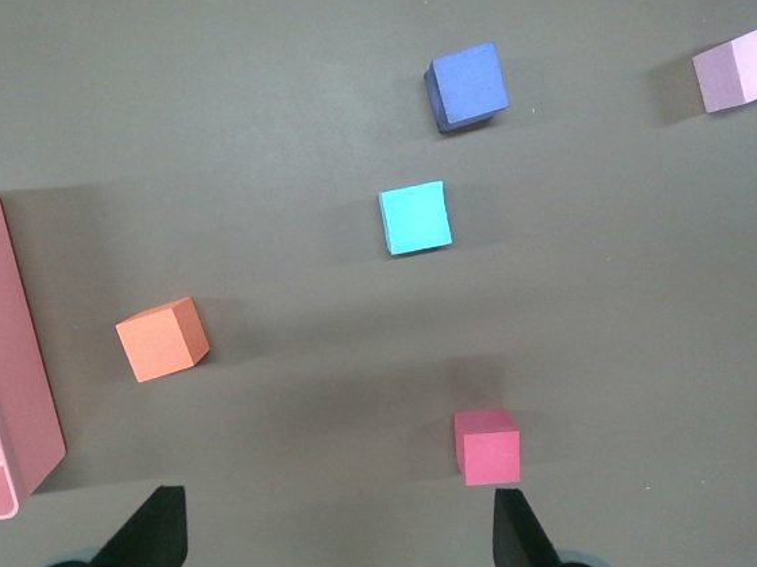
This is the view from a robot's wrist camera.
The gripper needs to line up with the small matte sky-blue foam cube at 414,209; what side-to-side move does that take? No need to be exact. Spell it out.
five centimetres to the right
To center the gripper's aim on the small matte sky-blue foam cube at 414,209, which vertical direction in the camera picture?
up
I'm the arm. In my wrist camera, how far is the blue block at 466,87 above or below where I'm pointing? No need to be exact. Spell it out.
twenty-three centimetres up
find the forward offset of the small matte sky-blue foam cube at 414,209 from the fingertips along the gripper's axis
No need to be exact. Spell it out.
thirty-four centimetres
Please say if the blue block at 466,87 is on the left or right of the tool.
right
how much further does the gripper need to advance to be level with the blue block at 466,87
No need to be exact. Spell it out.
thirty-three centimetres
